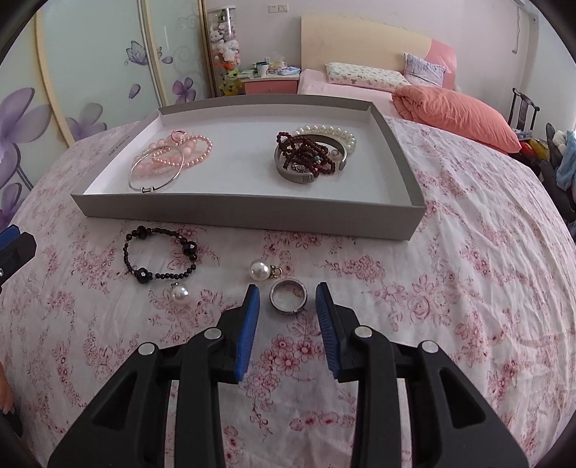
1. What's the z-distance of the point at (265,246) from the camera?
approximately 14.9 cm
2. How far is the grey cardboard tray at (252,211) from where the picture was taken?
approximately 14.0 cm
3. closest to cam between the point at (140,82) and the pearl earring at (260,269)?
the pearl earring at (260,269)
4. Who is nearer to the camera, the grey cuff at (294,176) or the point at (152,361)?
the point at (152,361)
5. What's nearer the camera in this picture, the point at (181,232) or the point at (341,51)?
the point at (181,232)
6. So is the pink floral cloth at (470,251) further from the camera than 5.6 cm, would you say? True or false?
true
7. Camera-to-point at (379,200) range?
approximately 17.1 cm
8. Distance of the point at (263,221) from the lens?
approximately 14.7 cm
